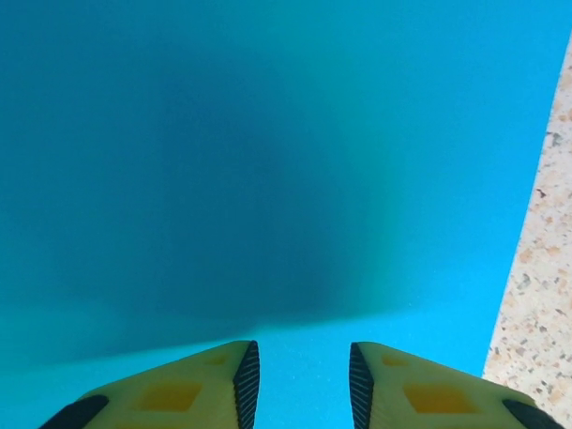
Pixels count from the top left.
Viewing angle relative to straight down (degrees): 15
